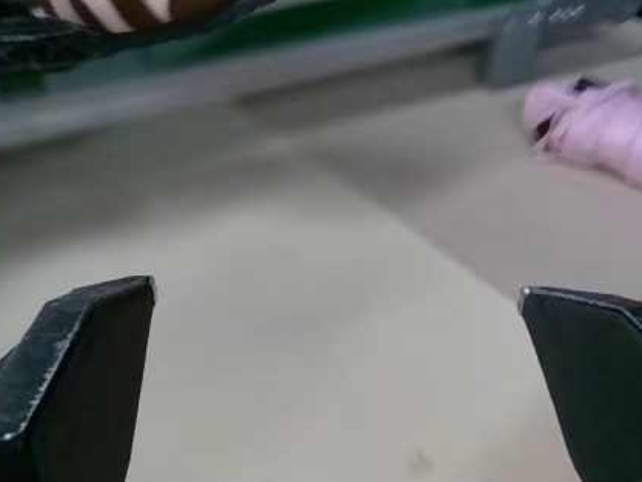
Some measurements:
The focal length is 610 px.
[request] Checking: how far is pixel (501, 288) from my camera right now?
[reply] 14.0 inches.
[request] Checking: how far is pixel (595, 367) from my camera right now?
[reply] 3.3 inches.
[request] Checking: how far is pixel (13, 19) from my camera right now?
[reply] 11.4 inches.
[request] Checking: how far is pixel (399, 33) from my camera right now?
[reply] 17.2 inches.
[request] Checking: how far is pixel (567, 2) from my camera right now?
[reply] 19.4 inches.
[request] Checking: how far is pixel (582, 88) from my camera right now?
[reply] 17.4 inches.
